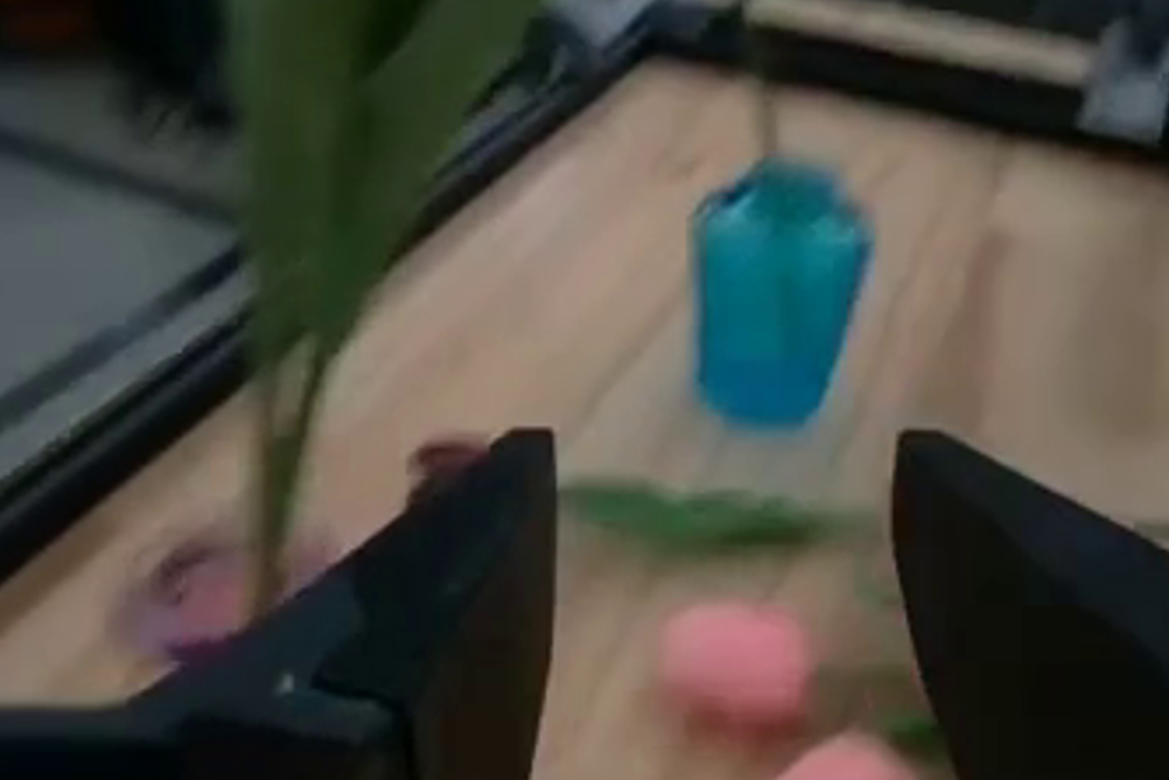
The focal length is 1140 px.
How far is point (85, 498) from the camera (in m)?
0.394
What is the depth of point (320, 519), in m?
0.402
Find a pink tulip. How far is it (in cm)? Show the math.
Location: (736, 645)
Endpoints: (664, 656), (810, 671)
Apparent span = √((810 - 664)² + (671 - 656)²) = 147 px
Actual span ≈ 4.4 cm
Distance = focal length · actual span / apparent span = 1140 · 4.4 / 147 = 34.1 cm
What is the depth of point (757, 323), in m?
0.436
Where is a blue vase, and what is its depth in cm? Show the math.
Location: (782, 232)
Endpoints: (782, 162), (782, 424)
Apparent span = 424 - 162 = 262 px
Actual span ≈ 10.4 cm
Distance = focal length · actual span / apparent span = 1140 · 10.4 / 262 = 45.3 cm
